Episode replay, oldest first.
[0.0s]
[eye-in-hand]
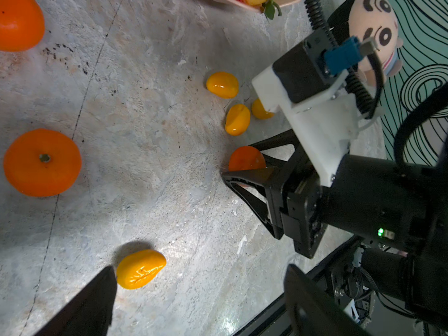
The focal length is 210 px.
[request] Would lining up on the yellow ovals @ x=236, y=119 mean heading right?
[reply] Yes
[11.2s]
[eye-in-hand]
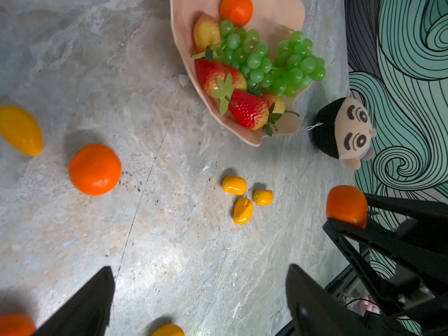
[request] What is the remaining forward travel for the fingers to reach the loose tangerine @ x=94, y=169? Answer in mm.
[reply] 90
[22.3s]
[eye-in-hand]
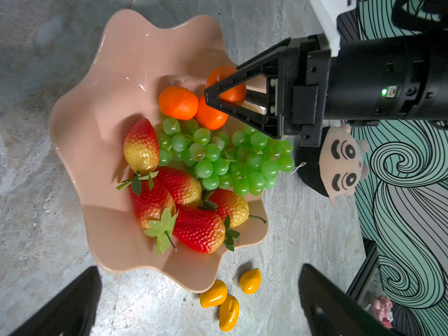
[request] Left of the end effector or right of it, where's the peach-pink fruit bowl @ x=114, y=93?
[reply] left
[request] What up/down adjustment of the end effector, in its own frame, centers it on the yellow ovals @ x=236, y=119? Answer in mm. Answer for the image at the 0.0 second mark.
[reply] up by 17
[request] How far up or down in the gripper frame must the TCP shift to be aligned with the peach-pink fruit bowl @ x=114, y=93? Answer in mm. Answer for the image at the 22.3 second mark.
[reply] up by 48
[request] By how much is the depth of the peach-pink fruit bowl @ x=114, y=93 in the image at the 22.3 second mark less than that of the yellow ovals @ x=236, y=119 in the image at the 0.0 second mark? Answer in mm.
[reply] 36
